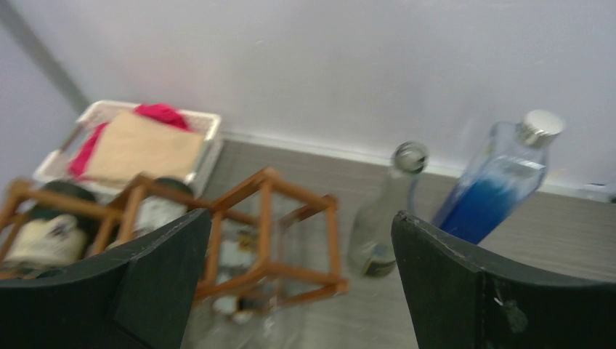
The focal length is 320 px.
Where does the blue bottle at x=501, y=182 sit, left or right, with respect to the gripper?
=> The blue bottle at x=501, y=182? right.
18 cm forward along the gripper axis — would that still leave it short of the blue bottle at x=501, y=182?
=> No.
